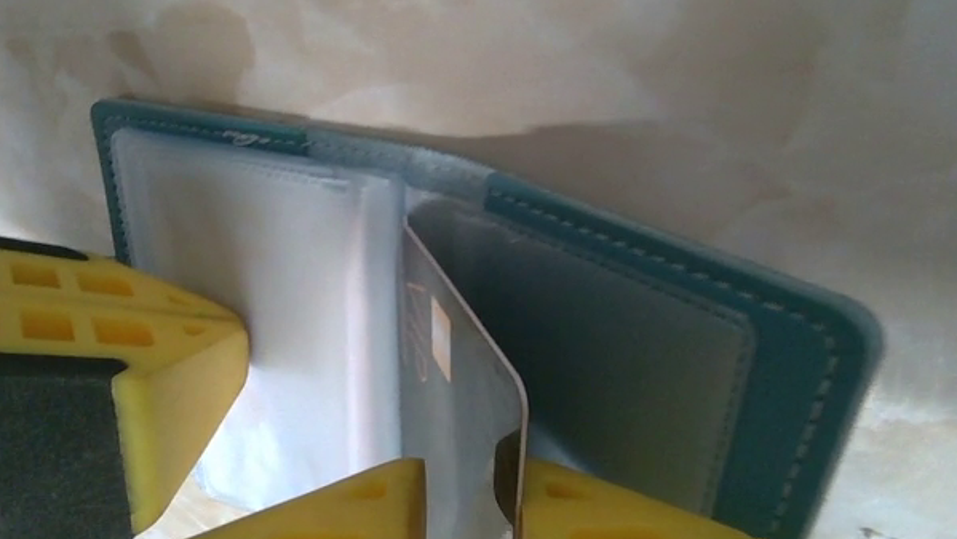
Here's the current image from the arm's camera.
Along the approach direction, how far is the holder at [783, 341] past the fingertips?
0.5 inches

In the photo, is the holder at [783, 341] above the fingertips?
yes

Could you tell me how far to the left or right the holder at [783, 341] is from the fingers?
2.0 inches to the right

